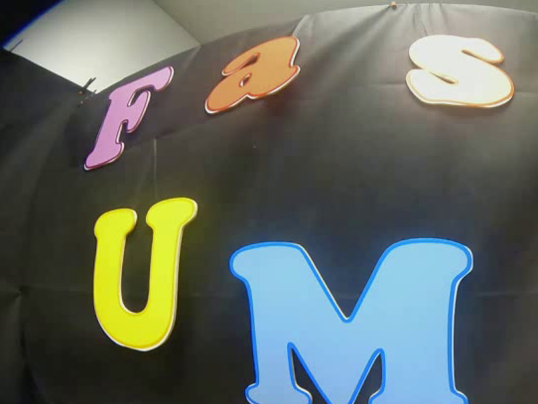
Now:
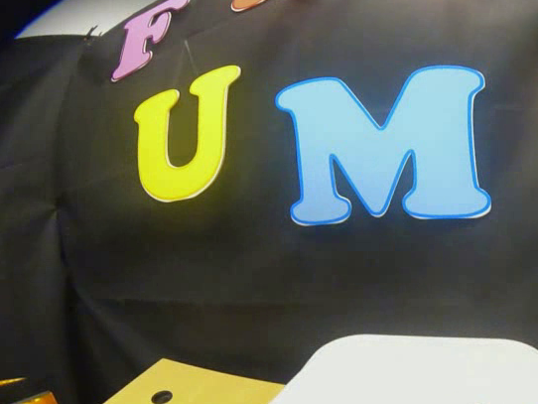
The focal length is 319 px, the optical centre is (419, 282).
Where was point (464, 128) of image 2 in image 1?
[443, 325]
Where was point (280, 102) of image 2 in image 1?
[235, 266]
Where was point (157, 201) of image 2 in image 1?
[111, 339]
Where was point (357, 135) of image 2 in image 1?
[320, 325]
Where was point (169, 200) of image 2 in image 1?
[122, 343]
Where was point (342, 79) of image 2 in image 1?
[306, 248]
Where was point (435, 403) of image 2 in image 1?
out of view
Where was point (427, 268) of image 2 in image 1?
out of view
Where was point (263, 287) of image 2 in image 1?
out of view
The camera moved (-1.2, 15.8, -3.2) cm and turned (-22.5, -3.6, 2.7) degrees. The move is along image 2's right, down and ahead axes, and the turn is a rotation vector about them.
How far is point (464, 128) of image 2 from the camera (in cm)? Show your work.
Same point in image 1: (443, 325)
Lens distortion: too large to triangulate
Depth ≈ 43.0 cm
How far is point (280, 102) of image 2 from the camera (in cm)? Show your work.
Same point in image 1: (235, 266)
Lens distortion: too large to triangulate
Depth ≈ 42.1 cm
